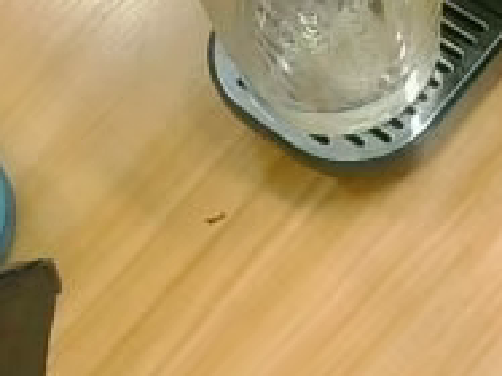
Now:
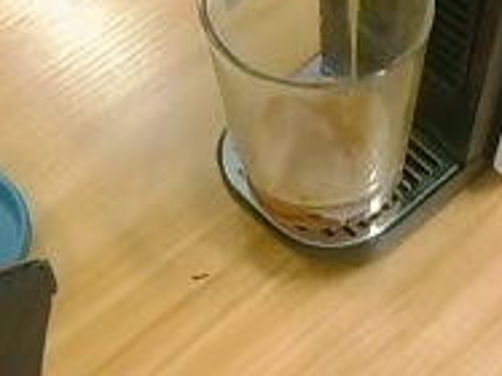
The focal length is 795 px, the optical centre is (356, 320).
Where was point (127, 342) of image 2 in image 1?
[145, 308]
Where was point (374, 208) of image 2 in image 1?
[409, 99]
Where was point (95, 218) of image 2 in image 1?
[85, 165]
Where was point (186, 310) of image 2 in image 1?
[207, 259]
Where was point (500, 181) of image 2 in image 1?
out of view
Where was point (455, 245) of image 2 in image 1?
out of view
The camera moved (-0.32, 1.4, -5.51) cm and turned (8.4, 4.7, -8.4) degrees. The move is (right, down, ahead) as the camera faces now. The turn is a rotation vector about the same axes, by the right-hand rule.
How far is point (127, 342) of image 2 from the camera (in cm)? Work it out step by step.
Match in image 1: (145, 308)
Lens distortion: small
Without the rotation = (145, 308) rotated by (-8.4, -4.7, 8.4) degrees = (68, 389)
Disparity in x = 68 - 127 = -59 px
Pixels from centre = 68 - 356 = -288 px
Depth = (focal length · move right - pixels from centre · move ahead) / disparity = (795 · (-0.32) - (-288) · (-5.51)) / (-59) = (-254.4 - 1586.88) / (-59) = -1841.28 / (-59) = 31.2 cm
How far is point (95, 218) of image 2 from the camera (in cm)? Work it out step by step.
Match in image 1: (85, 165)
Lens distortion: small
Without the rotation = (85, 165) rotated by (-8.4, -4.7, 8.4) degrees = (34, 237)
Disparity in x = 34 - 95 = -61 px
Pixels from centre = 34 - 356 = -322 px
Depth = (focal length · move right - pixels from centre · move ahead) / disparity = (795 · (-0.32) - (-322) · (-5.51)) / (-61) = (-254.4 - 1774.22) / (-61) = -2028.62 / (-61) = 33.3 cm
